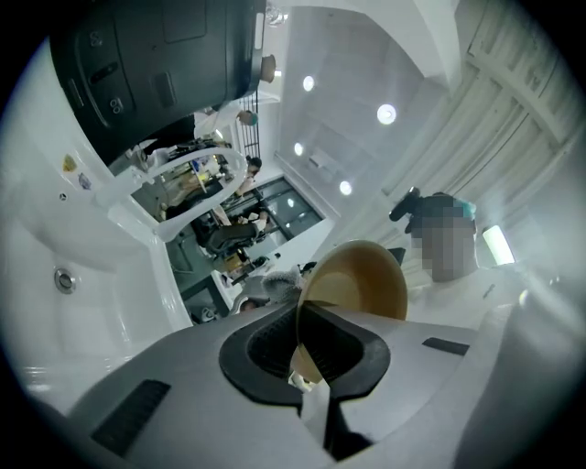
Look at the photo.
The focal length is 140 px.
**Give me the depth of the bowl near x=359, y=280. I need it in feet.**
0.5

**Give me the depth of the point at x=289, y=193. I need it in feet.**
19.9

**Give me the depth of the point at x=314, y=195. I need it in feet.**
18.4

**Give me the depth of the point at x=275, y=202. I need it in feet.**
18.9

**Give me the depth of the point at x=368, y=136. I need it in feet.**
9.9

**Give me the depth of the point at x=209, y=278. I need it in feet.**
2.9

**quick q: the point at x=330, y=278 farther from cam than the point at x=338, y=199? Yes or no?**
no

